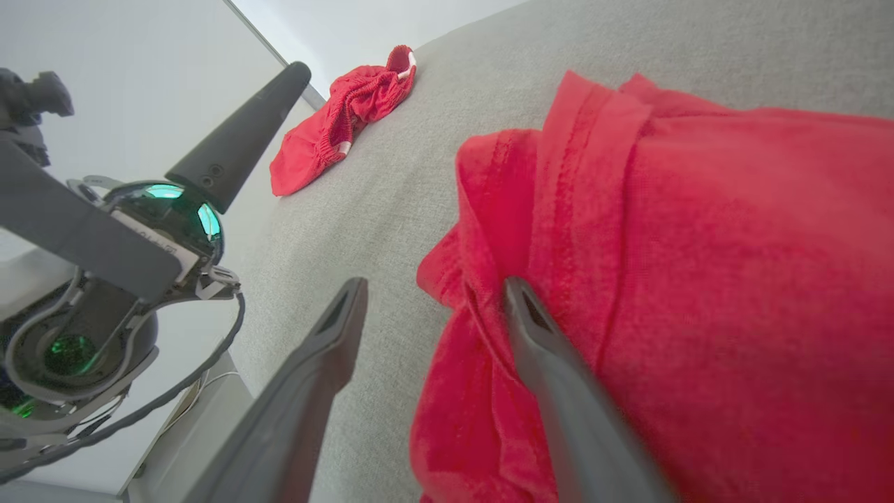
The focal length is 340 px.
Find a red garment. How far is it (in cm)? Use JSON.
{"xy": [371, 89], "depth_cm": 34.8}
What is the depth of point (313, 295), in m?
0.24
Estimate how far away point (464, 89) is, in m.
0.27
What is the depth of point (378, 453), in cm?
14.4
